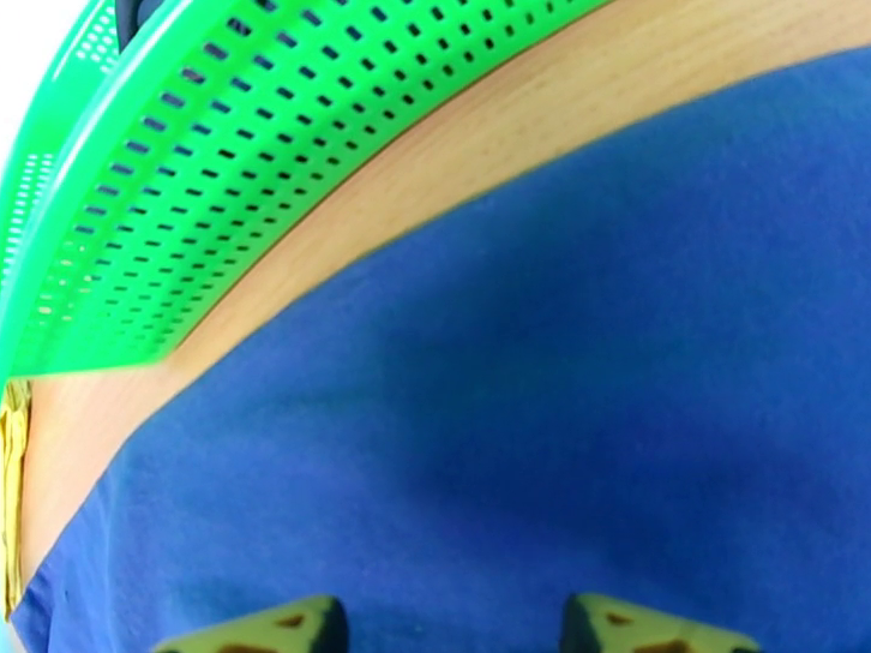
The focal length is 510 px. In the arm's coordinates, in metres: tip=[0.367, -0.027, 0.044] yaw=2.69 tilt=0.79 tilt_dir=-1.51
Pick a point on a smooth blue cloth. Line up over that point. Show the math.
Smooth blue cloth: at (538, 411)
Going straight down, the gripper lands at: (517, 588)
Error right in the image ≈ 0.006 m
Error up in the image ≈ 0.044 m
Image right, in the arm's axes = (cos(yaw), sin(yaw)) = (cos(2.69), sin(2.69)) = (-0.900, 0.436)
Image up, in the arm's axes = (-sin(yaw), cos(yaw)) = (-0.436, -0.900)
Move = error right × image right + error up × image up = 0.006 × (-0.900, 0.436) + 0.044 × (-0.436, -0.900) = (-0.025, -0.037) m
Goal = tip + move = (0.367, -0.027) + (-0.025, -0.037) = (0.342, -0.064) m
Length of the move = √((-0.025)² + (-0.037)²) = 0.045 m
Lined up to begin with (within 0.02 m)? 0.045 ≥ 0.02, so no
